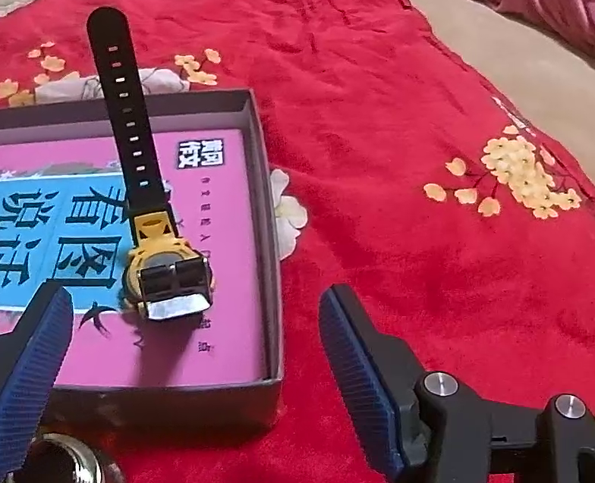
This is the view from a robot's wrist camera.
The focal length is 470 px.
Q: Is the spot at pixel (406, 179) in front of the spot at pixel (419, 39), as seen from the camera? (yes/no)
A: yes
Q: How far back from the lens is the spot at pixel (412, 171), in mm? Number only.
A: 310
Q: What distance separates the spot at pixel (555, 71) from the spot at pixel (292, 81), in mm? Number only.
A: 339
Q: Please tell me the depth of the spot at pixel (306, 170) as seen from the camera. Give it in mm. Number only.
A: 308
